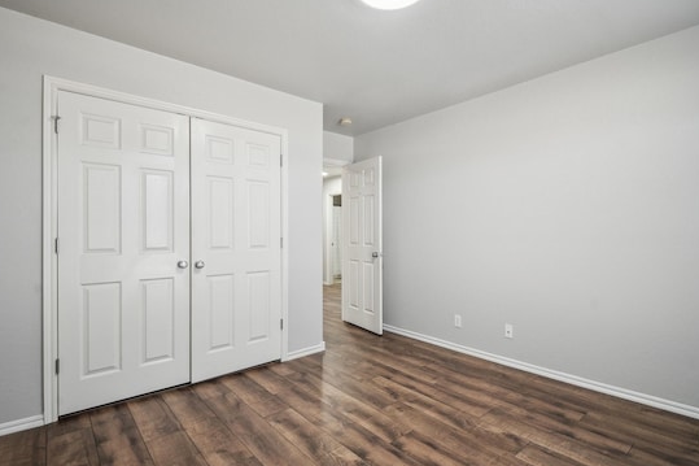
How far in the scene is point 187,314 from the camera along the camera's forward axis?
9.38 ft

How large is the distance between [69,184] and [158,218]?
56 cm

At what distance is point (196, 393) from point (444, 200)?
9.44ft

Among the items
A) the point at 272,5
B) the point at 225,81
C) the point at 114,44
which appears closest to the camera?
the point at 272,5

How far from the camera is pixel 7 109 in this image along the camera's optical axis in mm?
2185

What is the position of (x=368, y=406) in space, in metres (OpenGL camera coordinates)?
(0.14, -1.20, -2.48)

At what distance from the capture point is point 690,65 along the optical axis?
88.0 inches

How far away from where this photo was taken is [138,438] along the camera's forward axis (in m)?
2.16

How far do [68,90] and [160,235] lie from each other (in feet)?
3.61

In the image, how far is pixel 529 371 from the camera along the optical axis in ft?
10.0

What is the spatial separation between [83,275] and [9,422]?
2.98 ft

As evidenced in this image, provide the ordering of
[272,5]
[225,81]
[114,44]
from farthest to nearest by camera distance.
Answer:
[225,81] → [114,44] → [272,5]

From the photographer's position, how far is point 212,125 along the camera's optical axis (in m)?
2.95

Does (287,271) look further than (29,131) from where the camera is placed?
Yes

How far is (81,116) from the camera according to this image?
94.7 inches

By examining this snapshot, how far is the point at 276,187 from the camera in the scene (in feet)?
10.9

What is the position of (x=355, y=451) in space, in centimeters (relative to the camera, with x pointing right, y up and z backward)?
(4, -120, -198)

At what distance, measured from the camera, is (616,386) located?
258 cm

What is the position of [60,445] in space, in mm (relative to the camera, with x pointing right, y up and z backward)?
(-1632, -1201, -2096)

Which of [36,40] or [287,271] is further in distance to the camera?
[287,271]

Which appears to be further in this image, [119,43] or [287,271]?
[287,271]

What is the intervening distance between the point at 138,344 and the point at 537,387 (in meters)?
3.04

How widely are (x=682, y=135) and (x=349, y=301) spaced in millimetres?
3644
